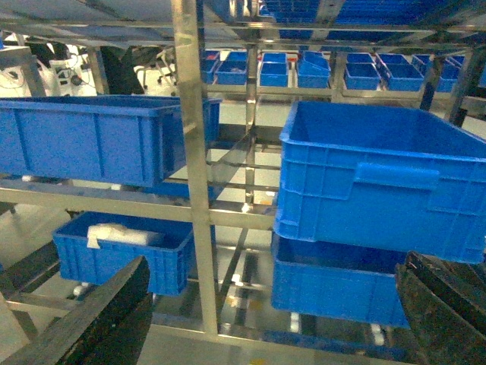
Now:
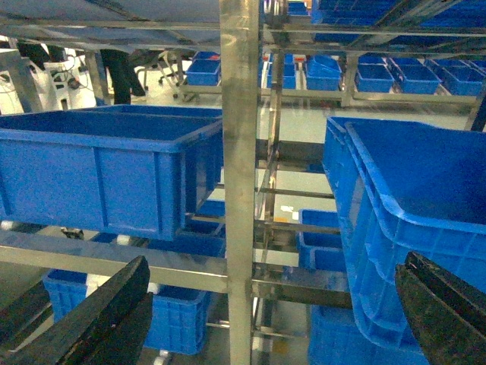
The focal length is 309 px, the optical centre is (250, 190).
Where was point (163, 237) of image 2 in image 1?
[145, 182]
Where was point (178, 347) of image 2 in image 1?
[163, 290]
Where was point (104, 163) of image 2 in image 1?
[101, 126]
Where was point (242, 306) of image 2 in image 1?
[203, 231]
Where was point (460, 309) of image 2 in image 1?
on the gripper
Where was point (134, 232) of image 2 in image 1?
[124, 180]
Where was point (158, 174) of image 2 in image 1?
[141, 133]
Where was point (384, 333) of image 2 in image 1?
[288, 228]
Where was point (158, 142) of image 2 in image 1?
[141, 109]
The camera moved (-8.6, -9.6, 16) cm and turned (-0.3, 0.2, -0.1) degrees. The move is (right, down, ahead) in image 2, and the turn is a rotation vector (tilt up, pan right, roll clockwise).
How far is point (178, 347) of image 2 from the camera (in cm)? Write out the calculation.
Same point in image 1: (163, 290)
Lens distortion: small
With the camera's turn undone = (163, 290) rotated by (0.3, -0.2, 0.1) degrees = (162, 288)
Shift in y = 288 - 347 = -59 px
Pixels from centre = 288 - 190 = 98 px
Depth = (focal length * move down - pixels from centre * move ahead) / shift = (309 * (-9.6) - 98 * 16) / (-59) = (-2966.4 - 1568) / (-59) = -4534.4 / (-59) = 76.9 cm
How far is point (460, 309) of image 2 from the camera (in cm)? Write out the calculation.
Same point in image 1: it moves with the camera, so can't triangulate
Depth by eye: about 7.6 cm
